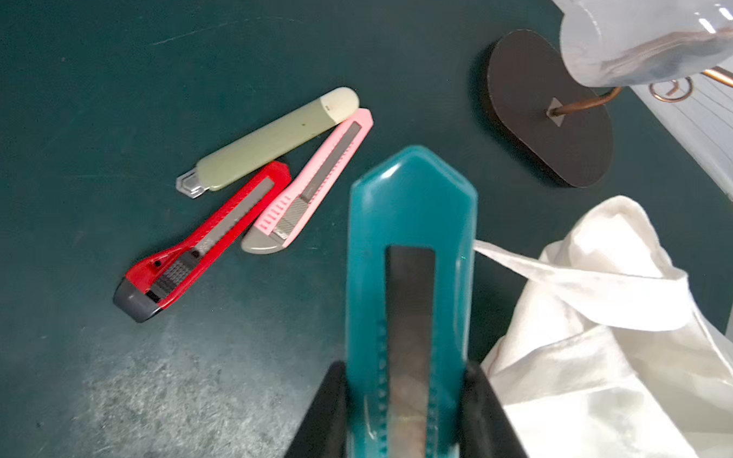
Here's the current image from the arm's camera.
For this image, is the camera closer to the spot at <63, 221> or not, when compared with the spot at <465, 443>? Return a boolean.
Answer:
false
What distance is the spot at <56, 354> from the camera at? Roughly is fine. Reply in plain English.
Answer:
Approximately 0.30 meters.
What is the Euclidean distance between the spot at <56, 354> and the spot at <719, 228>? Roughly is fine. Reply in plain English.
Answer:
I get 0.84 meters.
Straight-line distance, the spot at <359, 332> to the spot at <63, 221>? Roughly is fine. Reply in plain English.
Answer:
Estimated: 0.30 meters.
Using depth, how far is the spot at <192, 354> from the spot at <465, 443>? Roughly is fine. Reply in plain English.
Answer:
It's about 0.29 meters.
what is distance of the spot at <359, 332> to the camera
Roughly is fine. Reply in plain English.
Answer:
The spot at <359, 332> sits about 0.08 meters away.
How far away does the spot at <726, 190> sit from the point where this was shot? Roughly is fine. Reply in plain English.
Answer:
Estimated at 0.57 meters.
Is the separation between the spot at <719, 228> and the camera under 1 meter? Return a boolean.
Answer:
true
